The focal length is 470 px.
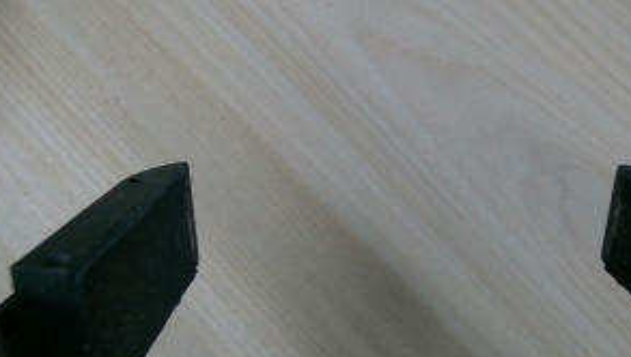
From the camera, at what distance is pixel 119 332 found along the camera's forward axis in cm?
7.2

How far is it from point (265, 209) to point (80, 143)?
0.07m

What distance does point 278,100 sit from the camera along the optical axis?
6.47 inches

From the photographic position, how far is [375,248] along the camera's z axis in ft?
0.51

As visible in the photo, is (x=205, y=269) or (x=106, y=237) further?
(x=205, y=269)

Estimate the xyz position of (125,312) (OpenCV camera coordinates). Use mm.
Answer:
(-28, 20, 74)

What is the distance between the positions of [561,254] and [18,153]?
0.606 ft

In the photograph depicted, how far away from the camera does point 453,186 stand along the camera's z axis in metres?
0.16

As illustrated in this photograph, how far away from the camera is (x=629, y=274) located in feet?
0.28

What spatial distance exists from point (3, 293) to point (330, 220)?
10.3 cm

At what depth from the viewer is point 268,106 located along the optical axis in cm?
16.4

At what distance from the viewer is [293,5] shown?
17.0cm

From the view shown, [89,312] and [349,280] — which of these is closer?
[89,312]

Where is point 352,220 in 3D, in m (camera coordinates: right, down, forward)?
(0.013, 0.014, 0.158)

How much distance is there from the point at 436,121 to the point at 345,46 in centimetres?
4.3

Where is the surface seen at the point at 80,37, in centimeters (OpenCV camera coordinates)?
(-8.1, -4.9, 16.8)

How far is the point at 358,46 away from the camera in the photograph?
16.8 centimetres

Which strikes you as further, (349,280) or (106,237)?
(349,280)

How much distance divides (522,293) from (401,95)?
0.08 meters

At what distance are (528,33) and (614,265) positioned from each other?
0.357 feet

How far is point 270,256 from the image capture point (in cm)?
15.6
